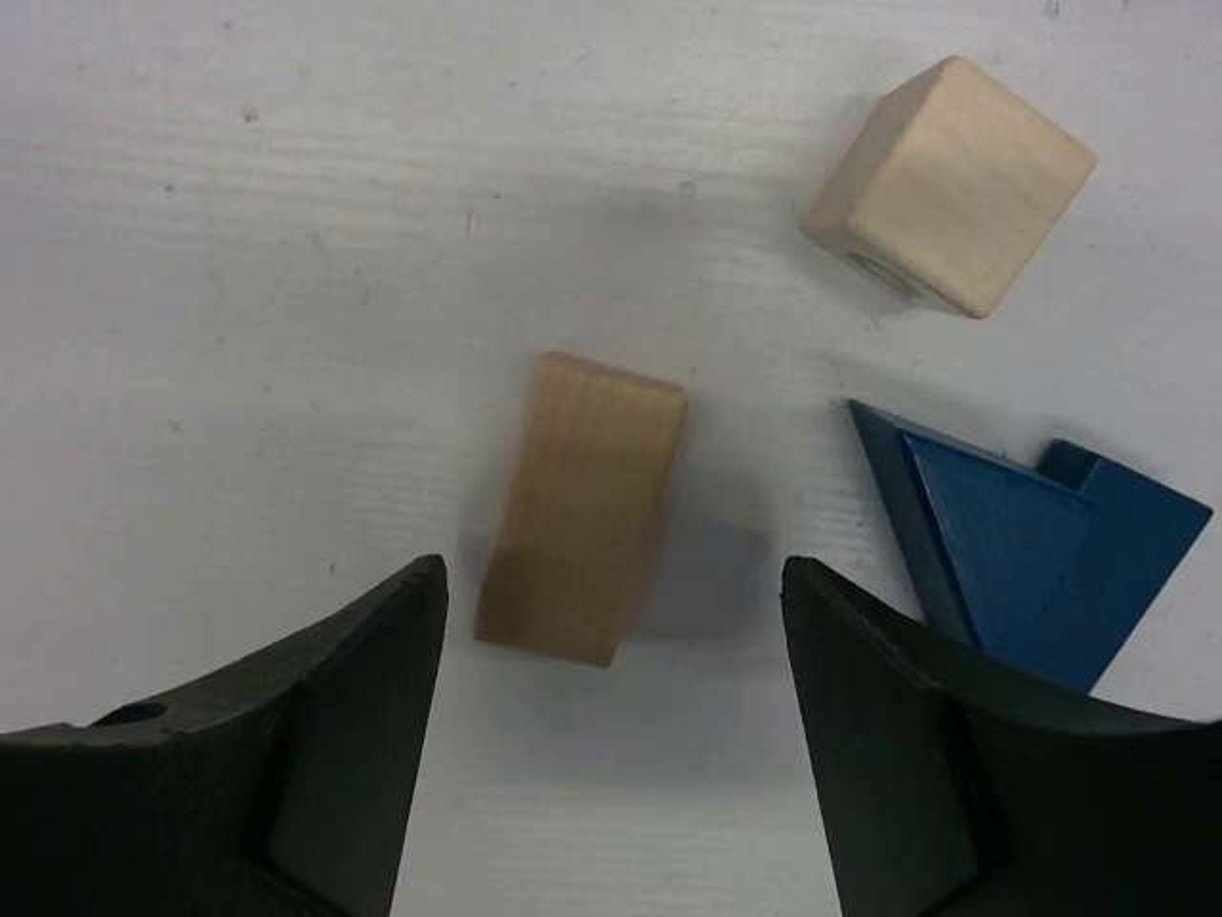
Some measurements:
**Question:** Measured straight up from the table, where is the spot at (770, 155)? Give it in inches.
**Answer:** 0.0 inches

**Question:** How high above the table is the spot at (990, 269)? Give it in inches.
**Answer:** 1.0 inches

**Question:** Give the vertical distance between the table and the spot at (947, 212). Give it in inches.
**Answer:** 0.9 inches

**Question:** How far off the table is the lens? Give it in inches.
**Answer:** 5.7 inches

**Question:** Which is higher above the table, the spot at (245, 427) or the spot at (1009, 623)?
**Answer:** the spot at (1009, 623)

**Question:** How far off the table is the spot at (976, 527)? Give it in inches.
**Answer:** 0.8 inches

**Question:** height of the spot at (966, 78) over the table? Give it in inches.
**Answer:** 1.1 inches

